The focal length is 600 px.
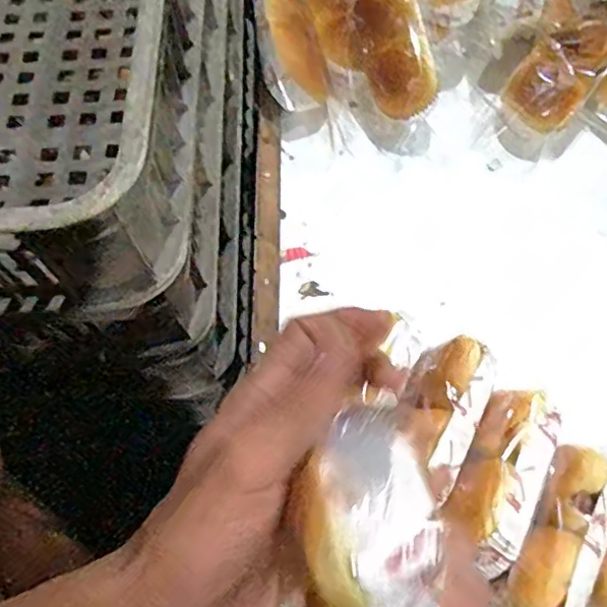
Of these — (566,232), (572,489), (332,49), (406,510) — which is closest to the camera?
(406,510)

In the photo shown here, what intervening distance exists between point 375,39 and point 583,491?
17.77 inches

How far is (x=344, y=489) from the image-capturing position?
0.19 metres

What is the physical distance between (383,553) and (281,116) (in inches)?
19.65

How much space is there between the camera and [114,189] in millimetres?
306

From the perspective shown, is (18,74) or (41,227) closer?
(41,227)

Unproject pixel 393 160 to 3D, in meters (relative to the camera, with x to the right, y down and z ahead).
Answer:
(0.093, -0.143, 0.598)

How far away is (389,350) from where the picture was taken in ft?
1.41

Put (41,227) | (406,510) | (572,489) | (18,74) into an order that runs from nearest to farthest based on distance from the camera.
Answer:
(406,510), (41,227), (572,489), (18,74)

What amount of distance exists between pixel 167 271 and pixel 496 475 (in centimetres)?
24.9

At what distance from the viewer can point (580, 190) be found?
57.0 cm

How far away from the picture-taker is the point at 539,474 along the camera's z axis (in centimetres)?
38.8

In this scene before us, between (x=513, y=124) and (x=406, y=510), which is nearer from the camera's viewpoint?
(x=406, y=510)

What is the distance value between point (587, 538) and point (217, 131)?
446mm

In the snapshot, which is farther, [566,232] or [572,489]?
[566,232]

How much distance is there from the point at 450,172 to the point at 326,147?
0.13 meters

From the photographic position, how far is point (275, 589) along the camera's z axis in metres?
0.22

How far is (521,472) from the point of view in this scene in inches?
15.18

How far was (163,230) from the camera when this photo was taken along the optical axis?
0.39 meters

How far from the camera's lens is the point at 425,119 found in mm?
607

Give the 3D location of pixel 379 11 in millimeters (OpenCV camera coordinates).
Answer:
(75, -276, 576)

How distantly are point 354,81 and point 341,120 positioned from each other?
0.138 ft

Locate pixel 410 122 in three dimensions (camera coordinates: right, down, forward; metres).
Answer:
(0.107, -0.178, 0.590)
